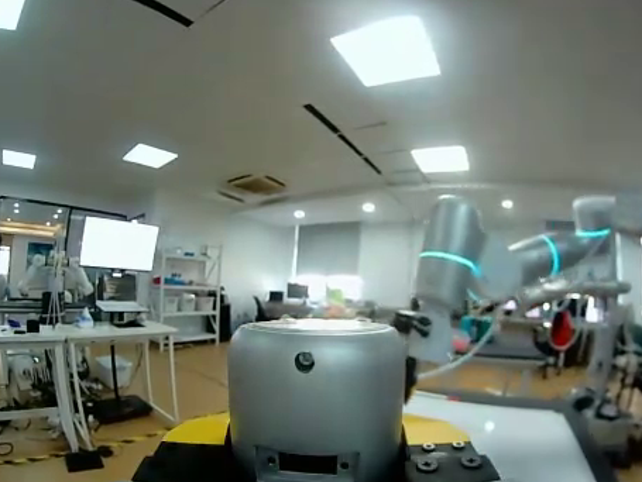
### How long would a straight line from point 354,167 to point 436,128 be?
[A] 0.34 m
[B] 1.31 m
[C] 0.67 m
[B]

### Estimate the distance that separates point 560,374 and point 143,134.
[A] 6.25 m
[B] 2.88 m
[A]

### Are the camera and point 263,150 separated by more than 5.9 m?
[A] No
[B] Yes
[A]

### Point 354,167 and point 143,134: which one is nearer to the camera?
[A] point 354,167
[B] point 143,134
[B]

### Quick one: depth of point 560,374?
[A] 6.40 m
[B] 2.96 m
[B]

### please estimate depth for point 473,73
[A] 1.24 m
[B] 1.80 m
[B]

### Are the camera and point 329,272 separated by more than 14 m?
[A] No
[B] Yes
[A]

